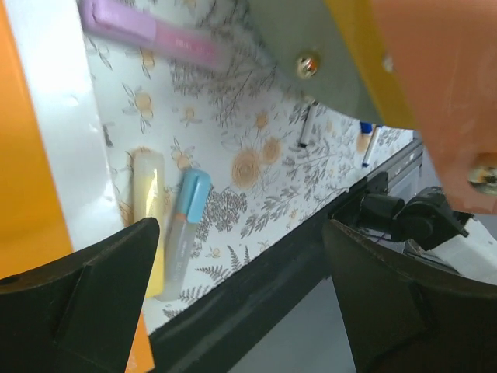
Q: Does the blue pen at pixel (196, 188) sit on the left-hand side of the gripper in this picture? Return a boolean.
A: true
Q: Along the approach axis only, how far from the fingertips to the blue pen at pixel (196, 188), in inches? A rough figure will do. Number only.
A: 3
